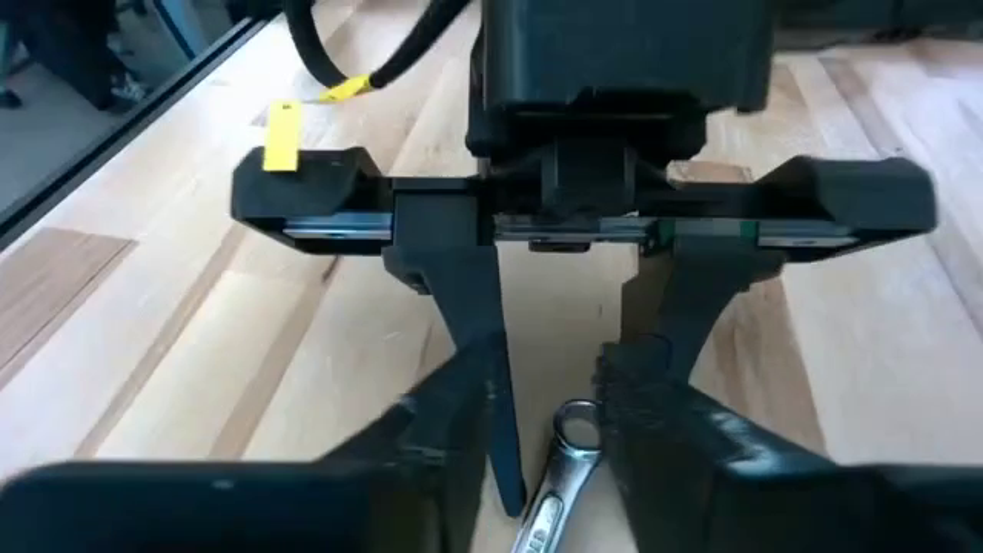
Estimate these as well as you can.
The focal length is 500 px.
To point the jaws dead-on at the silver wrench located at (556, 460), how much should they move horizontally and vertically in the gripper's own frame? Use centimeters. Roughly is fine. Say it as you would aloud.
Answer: Right by one centimetre and down by five centimetres.
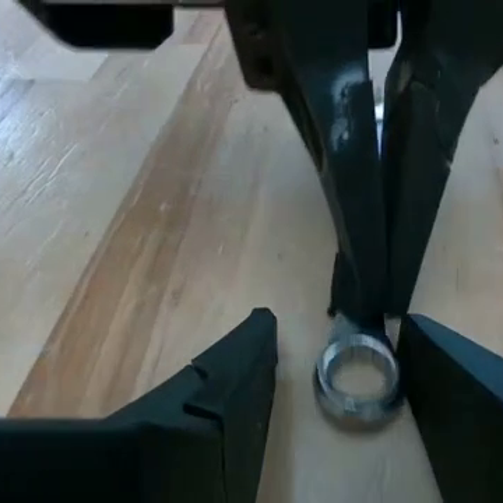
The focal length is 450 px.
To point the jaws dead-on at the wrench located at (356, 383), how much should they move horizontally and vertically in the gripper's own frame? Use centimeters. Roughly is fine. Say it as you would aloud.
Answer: Right by zero centimetres and down by one centimetre.
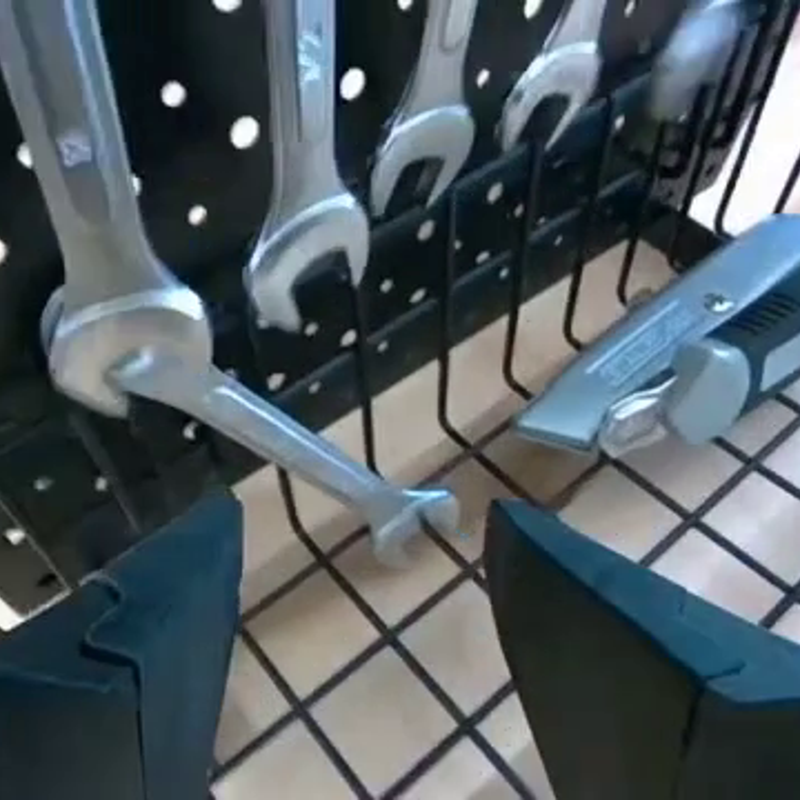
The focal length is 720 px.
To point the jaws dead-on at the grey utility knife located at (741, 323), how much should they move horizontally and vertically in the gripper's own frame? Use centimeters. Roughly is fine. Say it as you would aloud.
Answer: Right by eleven centimetres and up by one centimetre.
